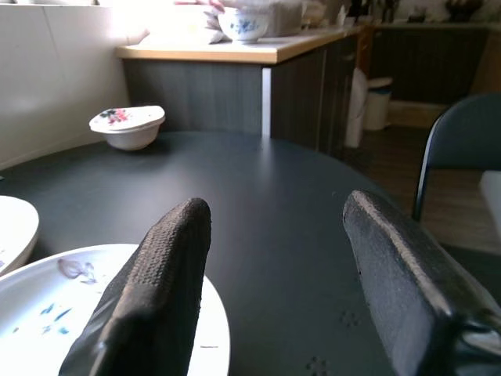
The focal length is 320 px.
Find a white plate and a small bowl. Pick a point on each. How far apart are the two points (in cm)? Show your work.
White plate: pixel (49, 298), depth ≈ 25.7 cm
Small bowl: pixel (244, 25), depth ≈ 69.9 cm
Difference in the image plane ≈ 46.7 cm
Depth difference = 69.9 - 25.7 = 44.2 cm
Total distance = sqrt(difference in the image plane^2 + depth difference^2) = sqrt(46.7^2 + 44.2^2) = 64.3 cm
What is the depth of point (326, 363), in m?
0.225
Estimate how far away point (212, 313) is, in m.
0.229
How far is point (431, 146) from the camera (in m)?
0.765
